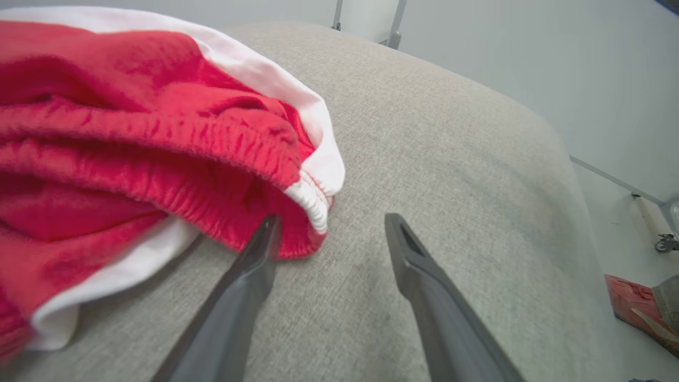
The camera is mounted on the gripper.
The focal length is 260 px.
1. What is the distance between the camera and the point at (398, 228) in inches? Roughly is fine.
approx. 4 in
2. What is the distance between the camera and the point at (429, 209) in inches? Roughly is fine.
approx. 6 in
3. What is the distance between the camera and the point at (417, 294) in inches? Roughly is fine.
approx. 3 in
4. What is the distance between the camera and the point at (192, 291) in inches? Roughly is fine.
approx. 4 in
